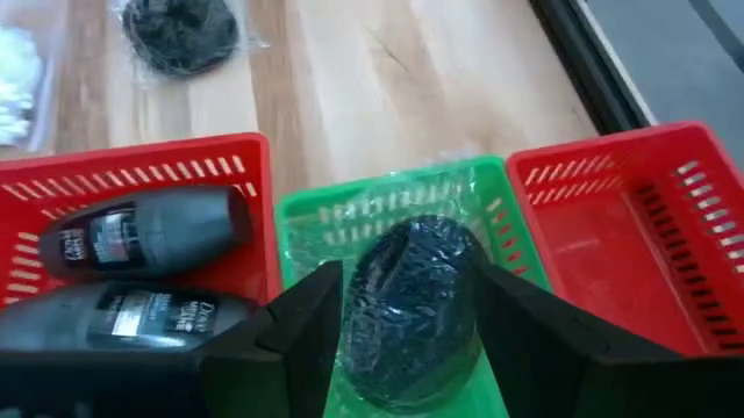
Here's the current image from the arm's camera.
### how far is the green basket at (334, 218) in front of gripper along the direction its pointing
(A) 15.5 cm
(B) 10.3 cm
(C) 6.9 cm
(C) 6.9 cm

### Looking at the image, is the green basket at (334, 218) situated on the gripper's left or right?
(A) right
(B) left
(B) left

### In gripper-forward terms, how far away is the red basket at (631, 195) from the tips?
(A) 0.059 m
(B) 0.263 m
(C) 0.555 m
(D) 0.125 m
(D) 0.125 m

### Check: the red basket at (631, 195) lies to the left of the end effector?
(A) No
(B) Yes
(A) No

